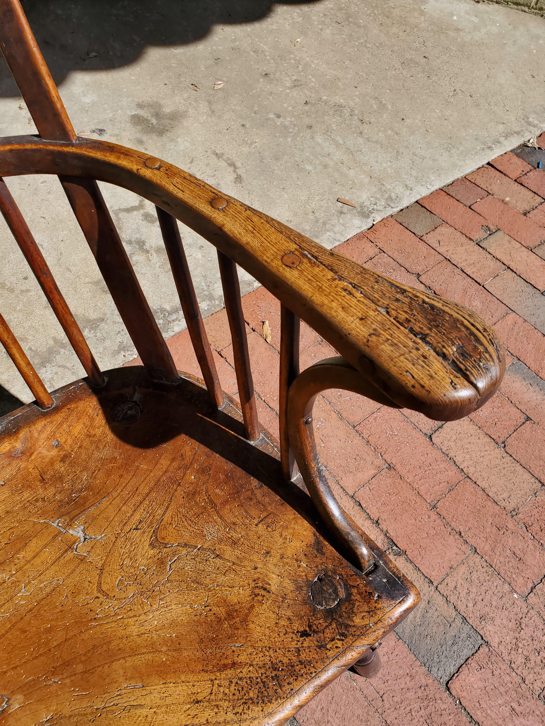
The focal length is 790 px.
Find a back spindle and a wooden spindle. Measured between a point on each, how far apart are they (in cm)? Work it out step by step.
Back spindle: at (189, 303), depth ≈ 78.8 cm
Wooden spindle: at (120, 277), depth ≈ 82.4 cm
Difference across the image ≈ 8.1 cm
Depth difference = 82.4 - 78.8 = 3.6 cm
Total distance = √(difference across the image² + depth difference²) = √(8.1² + 3.6²) = 8.9 cm
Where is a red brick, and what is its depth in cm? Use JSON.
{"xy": [412, 524], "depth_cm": 123.9}
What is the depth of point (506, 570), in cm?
119.2
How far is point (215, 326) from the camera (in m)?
1.515
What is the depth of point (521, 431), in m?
1.358
